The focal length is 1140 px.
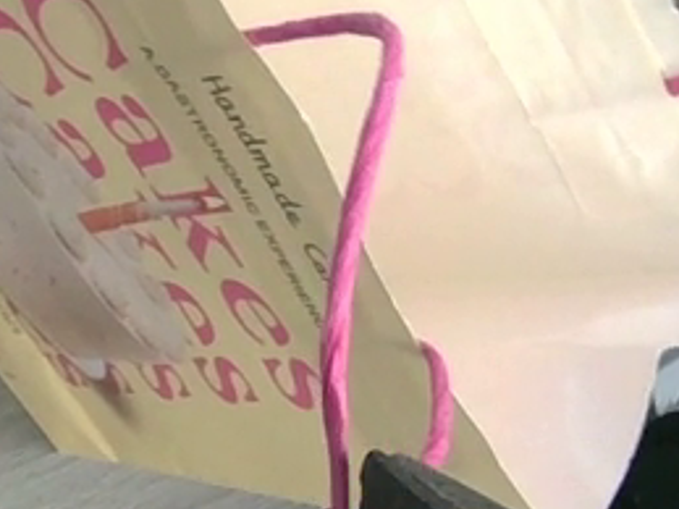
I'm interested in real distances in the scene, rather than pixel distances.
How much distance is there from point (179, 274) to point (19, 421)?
195 millimetres

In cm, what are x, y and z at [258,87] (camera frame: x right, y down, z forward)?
(-1.7, -3.3, 23.3)

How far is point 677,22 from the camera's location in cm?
31.0

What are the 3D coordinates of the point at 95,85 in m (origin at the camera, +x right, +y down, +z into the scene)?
(-0.059, -0.041, 0.271)

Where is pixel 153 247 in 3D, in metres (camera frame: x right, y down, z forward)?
(-0.051, -0.002, 0.308)

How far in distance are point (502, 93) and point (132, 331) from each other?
0.126 metres

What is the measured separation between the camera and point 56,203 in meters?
0.327

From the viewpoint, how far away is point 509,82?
33.0 cm

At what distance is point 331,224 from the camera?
0.244 metres

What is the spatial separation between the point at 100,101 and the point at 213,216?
40mm

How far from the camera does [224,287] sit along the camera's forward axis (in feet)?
0.973

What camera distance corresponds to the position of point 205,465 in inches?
14.88

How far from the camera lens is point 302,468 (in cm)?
33.3

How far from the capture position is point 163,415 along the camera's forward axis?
373 millimetres

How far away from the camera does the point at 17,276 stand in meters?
0.379
